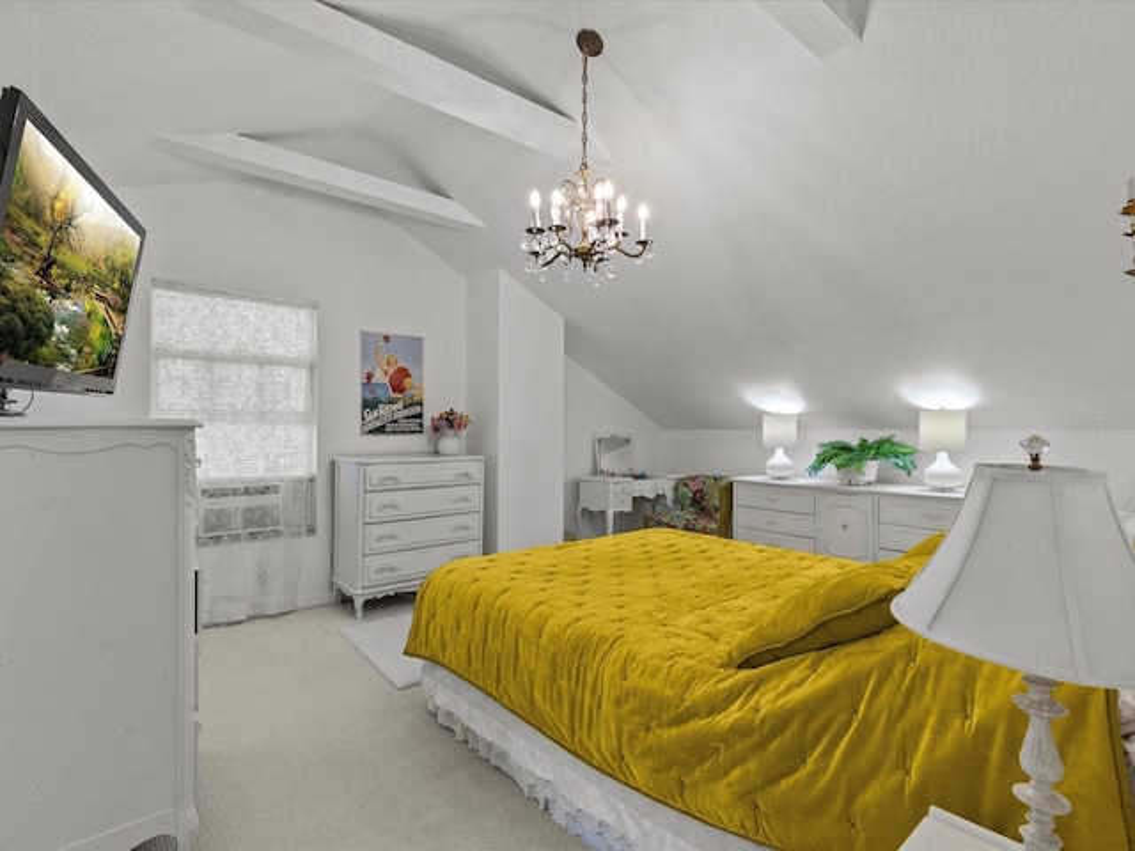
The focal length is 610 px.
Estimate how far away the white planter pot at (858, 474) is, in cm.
452.7
